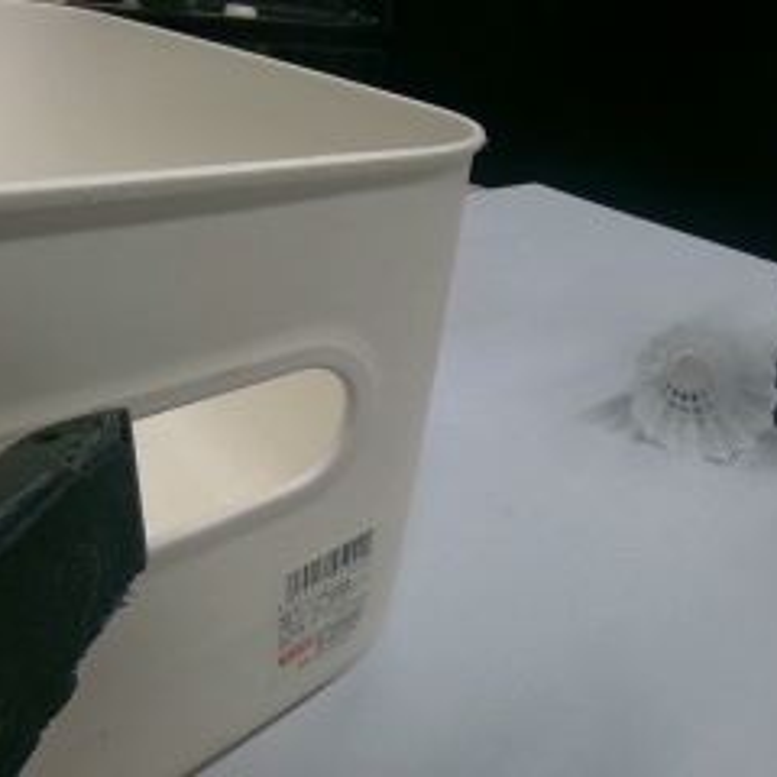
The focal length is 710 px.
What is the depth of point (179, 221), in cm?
11.0
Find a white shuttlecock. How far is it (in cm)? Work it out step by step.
Pixel: (704, 396)
Edge pixels: (637, 377), (772, 411)
Apparent span = √((772 − 637)² + (411 − 377)²) = 139 px
Physical span ≈ 6.6 cm
Distance from the camera = focal length × physical span / apparent span = 710 × 6.6 / 139 = 33.7 cm
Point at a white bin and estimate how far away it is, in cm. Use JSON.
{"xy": [176, 241], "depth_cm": 11.1}
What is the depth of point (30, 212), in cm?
9.5
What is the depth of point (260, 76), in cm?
21.4
